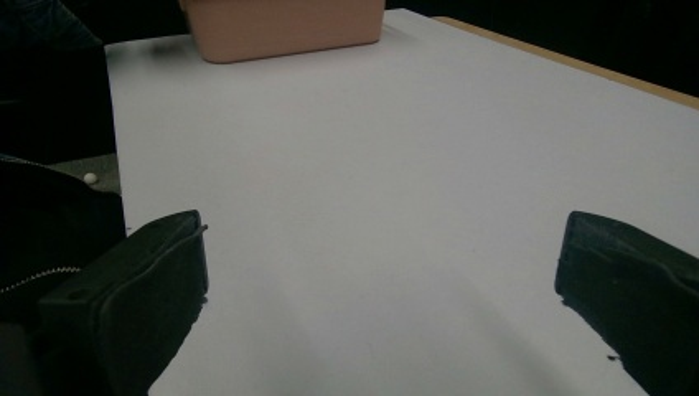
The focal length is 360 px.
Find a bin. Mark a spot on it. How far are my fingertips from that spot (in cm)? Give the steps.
Where the fingertips would meet: pixel (377, 218), depth ≈ 11.2 cm
Bin: pixel (282, 27), depth ≈ 43.7 cm
Forward = object depth - fingertip depth = 43.7 - 11.2 = 32.5 cm
Right of the fingertips ≈ -9.0 cm
Down from the fingertips ≈ -21.5 cm
Total distance = √(forward² + right² + down²) = √(32.5² + (-9.0)² + (-21.5)²) = 40.0 cm
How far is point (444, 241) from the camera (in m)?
0.214
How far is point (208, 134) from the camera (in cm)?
30.7
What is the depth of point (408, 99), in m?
0.370
